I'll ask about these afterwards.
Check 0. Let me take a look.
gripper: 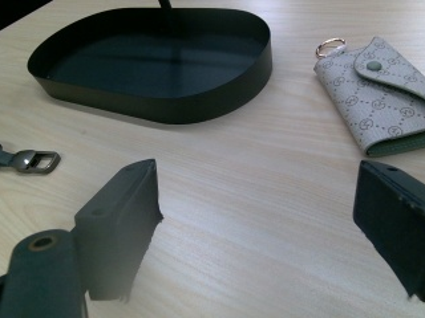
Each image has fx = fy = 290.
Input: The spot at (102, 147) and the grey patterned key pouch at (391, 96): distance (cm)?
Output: The 3D distance between the spot at (102, 147) and the grey patterned key pouch at (391, 96) comes to 23.1 centimetres.
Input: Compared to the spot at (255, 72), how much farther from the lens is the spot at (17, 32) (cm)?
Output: Compared with the spot at (255, 72), the spot at (17, 32) is farther from the lens by 26.9 centimetres.
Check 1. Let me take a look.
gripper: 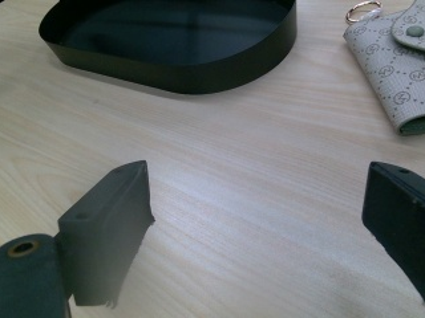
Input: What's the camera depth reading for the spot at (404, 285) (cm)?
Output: The spot at (404, 285) lies at roughly 12.5 centimetres from the camera.
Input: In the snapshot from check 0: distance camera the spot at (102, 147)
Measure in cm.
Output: The range from the camera to the spot at (102, 147) is 25.9 centimetres.
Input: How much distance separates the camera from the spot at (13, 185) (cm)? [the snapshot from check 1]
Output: The distance between the lens and the spot at (13, 185) is 23.1 centimetres.
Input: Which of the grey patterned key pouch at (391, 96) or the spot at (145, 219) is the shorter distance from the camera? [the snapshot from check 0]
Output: Between the grey patterned key pouch at (391, 96) and the spot at (145, 219), the one more in the foreground is the spot at (145, 219).
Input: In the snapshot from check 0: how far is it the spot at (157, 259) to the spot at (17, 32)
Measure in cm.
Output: The direct distance between the spot at (157, 259) and the spot at (17, 32) works out to 52.8 centimetres.
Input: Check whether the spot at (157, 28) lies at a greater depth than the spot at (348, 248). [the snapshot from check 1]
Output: yes
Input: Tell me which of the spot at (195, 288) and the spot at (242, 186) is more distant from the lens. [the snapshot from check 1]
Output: Between the spot at (242, 186) and the spot at (195, 288), the one that lies farther from the camera is the spot at (242, 186).
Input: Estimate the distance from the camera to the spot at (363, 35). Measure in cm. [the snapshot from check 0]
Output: By my estimate, the spot at (363, 35) is 28.2 centimetres from the camera.
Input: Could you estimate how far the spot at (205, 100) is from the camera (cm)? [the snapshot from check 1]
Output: The spot at (205, 100) lies at roughly 23.3 centimetres from the camera.
